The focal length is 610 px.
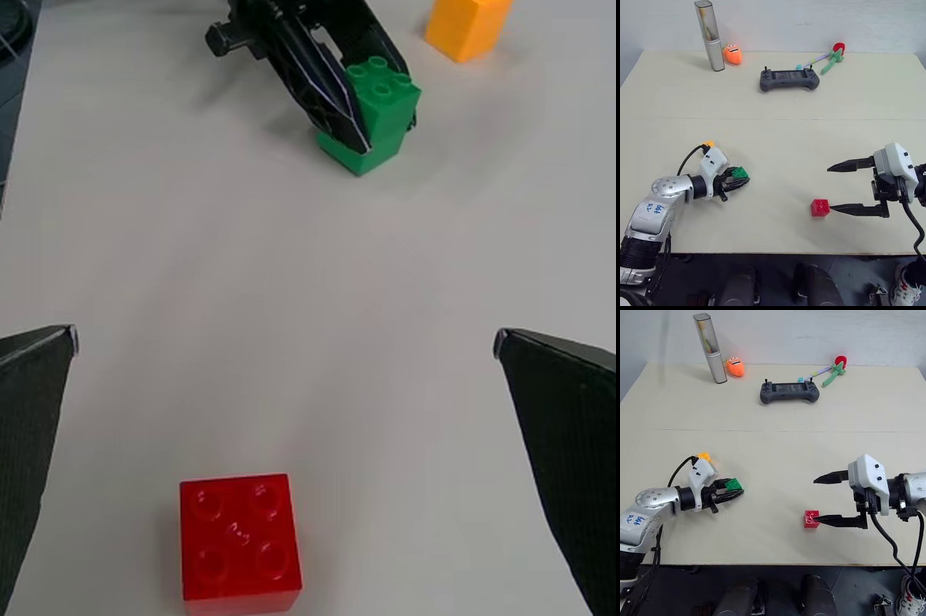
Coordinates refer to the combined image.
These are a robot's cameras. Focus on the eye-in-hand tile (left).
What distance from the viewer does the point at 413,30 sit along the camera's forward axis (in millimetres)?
360

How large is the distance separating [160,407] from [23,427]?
0.14 m

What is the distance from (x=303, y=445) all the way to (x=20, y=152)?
19.8 centimetres

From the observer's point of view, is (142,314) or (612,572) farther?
(142,314)

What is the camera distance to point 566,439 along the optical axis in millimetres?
84

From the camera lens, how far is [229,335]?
0.23m

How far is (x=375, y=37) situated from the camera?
0.954ft

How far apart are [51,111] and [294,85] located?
0.13 m

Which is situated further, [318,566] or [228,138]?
[228,138]

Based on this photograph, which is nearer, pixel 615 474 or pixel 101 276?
pixel 615 474

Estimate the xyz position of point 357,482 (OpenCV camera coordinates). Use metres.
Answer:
(0.016, 0.058, 0.203)

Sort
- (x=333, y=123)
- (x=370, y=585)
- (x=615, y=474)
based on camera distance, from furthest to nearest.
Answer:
(x=333, y=123) → (x=370, y=585) → (x=615, y=474)

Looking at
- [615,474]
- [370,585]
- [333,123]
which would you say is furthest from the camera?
[333,123]

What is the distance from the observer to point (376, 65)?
0.28 m

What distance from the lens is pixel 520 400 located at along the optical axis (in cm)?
9.7

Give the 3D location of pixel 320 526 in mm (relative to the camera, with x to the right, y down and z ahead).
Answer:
(4, 70, 194)

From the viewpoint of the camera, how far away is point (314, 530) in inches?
7.59

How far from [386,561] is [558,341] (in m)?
0.12

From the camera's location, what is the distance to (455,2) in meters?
0.33

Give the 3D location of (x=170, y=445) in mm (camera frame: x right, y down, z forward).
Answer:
(-47, 47, 203)

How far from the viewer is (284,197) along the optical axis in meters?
0.28
